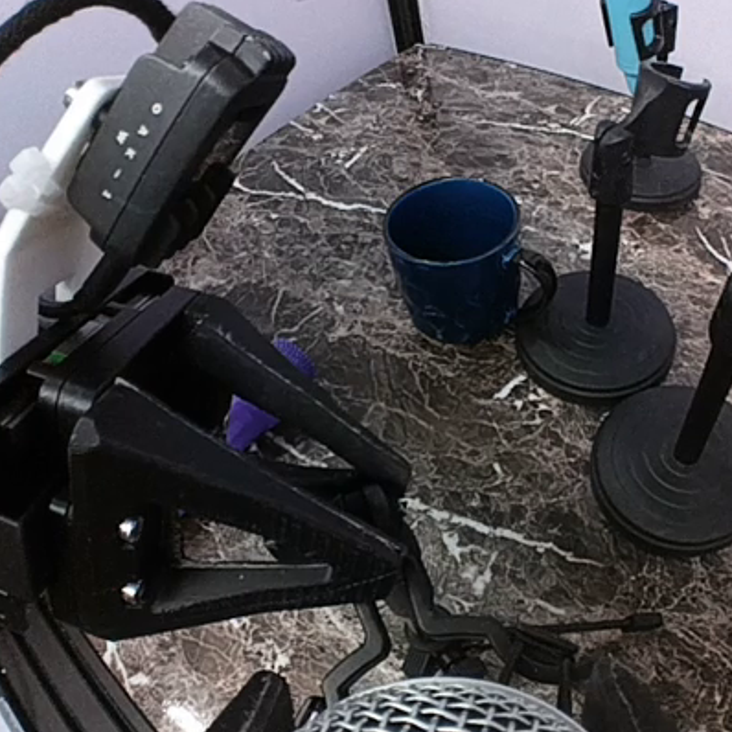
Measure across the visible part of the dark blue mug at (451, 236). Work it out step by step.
Physical span ≈ 11.6 cm
Edges: (422, 184), (503, 330)
Span in the image = sqrt((503 - 422)^2 + (330 - 184)^2) = 167 px
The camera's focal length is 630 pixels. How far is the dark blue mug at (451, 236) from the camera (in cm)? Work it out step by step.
Distance from the camera = focal length * physical span / span in the image = 630 * 11.6 / 167 = 43.8 cm
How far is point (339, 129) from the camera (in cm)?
64.3
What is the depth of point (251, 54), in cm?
10.4
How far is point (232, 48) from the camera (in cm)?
10.3
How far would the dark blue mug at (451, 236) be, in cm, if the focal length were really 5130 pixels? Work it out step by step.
Distance from the camera = focal length * physical span / span in the image = 5130 * 11.6 / 167 = 356.3 cm
